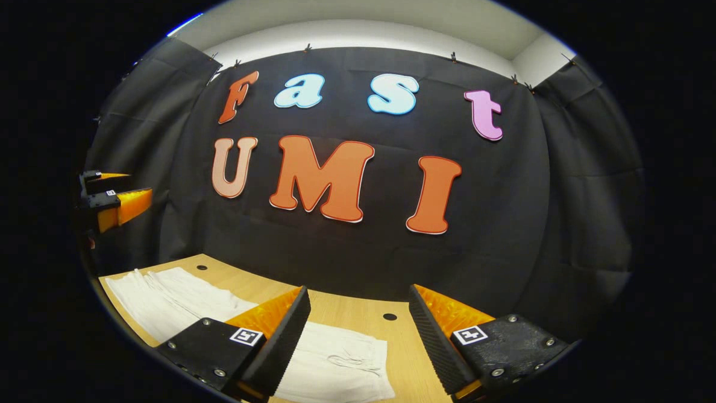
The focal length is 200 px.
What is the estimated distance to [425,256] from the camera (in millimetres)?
600

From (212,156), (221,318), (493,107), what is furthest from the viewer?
(212,156)

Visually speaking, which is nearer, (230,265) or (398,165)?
(398,165)

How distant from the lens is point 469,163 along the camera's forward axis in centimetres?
55.1

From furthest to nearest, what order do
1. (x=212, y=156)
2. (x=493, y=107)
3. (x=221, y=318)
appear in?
(x=212, y=156)
(x=493, y=107)
(x=221, y=318)

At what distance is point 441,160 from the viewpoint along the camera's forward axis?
55.7 centimetres

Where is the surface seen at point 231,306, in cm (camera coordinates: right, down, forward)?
(-40.8, 38.1, 42.8)

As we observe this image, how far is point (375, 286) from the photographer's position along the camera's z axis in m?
0.653

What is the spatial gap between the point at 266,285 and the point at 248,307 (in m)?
0.213

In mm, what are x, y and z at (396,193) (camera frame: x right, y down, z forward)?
(120, -29, 583)

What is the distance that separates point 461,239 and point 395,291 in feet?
1.072

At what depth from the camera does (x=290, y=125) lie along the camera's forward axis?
0.610 metres

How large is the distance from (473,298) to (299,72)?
49.82 inches

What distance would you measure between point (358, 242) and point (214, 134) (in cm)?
84.1

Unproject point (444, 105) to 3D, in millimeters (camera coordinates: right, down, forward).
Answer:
(300, -378, 542)

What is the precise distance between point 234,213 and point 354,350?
716mm

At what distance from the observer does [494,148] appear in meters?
0.534

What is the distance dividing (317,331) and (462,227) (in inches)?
23.24

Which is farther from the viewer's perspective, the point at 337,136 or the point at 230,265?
the point at 230,265

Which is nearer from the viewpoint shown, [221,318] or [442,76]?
[221,318]

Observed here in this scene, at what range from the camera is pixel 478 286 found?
0.584 metres

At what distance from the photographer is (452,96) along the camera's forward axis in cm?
53.5

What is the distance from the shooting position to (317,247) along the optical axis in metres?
0.647
